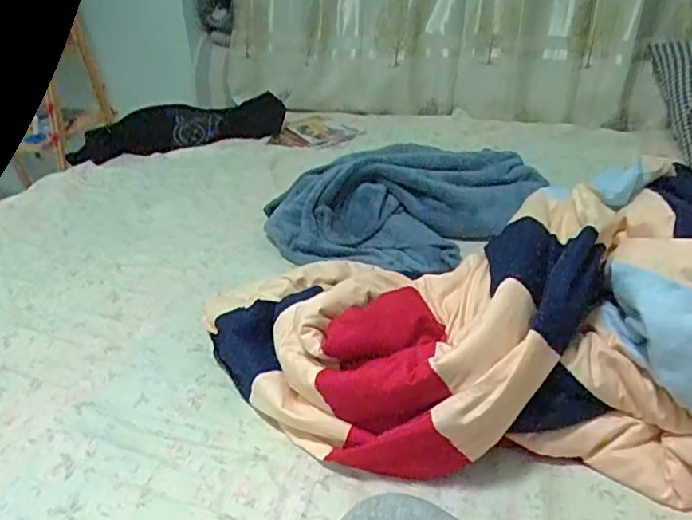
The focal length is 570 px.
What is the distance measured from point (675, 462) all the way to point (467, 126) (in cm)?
123.6

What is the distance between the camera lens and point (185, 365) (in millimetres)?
801

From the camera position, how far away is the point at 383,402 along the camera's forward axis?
0.604m

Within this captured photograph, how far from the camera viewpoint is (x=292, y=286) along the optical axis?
2.819ft

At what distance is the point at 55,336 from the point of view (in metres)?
0.866

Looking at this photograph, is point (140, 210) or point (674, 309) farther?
point (140, 210)

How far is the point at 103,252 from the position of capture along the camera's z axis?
3.586 ft

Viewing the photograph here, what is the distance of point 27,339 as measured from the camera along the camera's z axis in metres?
0.862

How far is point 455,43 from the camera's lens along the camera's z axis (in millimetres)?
1511

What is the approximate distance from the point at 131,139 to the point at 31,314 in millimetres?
799

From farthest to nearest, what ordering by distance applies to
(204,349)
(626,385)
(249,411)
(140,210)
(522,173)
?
(140,210) → (522,173) → (204,349) → (249,411) → (626,385)

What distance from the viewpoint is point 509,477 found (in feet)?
2.054

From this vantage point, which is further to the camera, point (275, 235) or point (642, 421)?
point (275, 235)

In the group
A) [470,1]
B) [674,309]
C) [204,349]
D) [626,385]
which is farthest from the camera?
[470,1]

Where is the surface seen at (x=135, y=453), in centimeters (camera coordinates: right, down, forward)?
(-25.0, 22.9, 67.2)

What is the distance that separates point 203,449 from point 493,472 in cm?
33.6

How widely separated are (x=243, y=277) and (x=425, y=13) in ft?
3.033

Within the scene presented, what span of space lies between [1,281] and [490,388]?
86.3cm

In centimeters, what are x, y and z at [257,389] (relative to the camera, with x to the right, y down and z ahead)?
(-11.2, 16.3, 71.3)

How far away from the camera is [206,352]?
32.11 inches

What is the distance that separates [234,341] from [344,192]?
16.19 inches

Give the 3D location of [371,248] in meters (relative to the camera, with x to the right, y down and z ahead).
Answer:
(0.046, -0.021, 1.040)

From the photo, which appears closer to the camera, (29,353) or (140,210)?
(29,353)
